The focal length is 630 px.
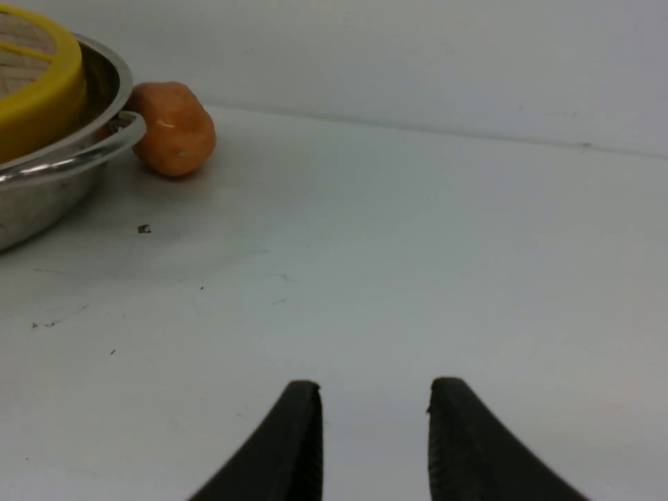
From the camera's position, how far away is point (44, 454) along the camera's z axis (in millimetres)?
281

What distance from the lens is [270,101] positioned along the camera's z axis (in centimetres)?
57.8

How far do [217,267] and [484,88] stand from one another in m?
0.292

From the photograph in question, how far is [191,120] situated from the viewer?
1.444 ft

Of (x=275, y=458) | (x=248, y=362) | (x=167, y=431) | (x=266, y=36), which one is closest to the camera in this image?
(x=275, y=458)

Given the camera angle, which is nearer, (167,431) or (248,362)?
(167,431)

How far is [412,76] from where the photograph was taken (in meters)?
0.545

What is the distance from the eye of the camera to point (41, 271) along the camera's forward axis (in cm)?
38.1

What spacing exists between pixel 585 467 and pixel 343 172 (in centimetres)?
28.6

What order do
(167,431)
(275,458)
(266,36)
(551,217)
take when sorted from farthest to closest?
(266,36), (551,217), (167,431), (275,458)

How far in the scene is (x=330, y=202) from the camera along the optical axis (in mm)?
462

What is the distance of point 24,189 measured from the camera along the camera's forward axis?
14.37 inches

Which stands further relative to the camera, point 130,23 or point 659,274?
point 130,23

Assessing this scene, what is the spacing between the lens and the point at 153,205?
44.4 centimetres

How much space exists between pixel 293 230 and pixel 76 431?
191 mm

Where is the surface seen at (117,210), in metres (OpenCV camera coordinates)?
(-0.147, -0.027, 0.437)

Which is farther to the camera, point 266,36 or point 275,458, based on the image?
point 266,36

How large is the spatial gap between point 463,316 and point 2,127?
0.279 meters

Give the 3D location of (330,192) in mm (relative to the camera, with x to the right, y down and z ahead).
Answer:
(-3, -44, 473)

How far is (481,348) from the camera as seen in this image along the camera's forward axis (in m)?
0.349

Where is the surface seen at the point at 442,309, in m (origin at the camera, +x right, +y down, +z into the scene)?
(0.065, 0.035, 0.373)

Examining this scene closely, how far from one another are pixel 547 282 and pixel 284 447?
13.56 inches

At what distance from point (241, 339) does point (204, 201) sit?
0.144 meters
